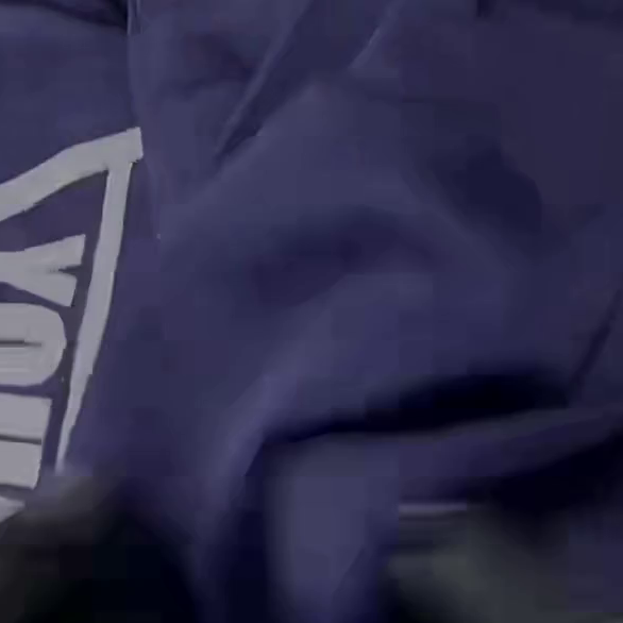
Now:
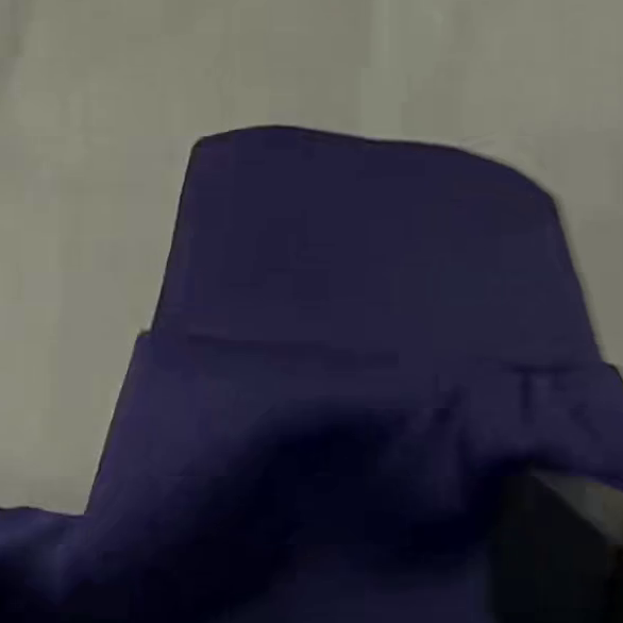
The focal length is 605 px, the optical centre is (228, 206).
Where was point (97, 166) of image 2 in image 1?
out of view
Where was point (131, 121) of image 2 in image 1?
out of view
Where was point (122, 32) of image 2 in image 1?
out of view
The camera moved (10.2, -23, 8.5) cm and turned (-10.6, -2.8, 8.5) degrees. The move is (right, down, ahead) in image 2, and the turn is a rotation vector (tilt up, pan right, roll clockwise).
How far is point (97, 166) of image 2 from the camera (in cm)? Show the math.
In image 1: out of view, so can't triangulate
Depth by eye ≈ 17.8 cm
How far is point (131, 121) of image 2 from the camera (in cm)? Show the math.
In image 1: out of view, so can't triangulate
Depth by eye ≈ 18.3 cm
